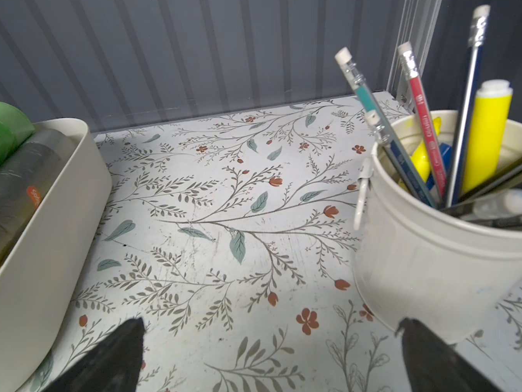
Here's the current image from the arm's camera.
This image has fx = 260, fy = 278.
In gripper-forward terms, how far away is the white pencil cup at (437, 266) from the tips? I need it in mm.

42 millimeters.

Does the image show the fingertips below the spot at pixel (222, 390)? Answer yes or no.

No.

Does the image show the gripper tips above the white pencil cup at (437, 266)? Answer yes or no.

No.

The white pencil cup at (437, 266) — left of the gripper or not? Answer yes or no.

No.

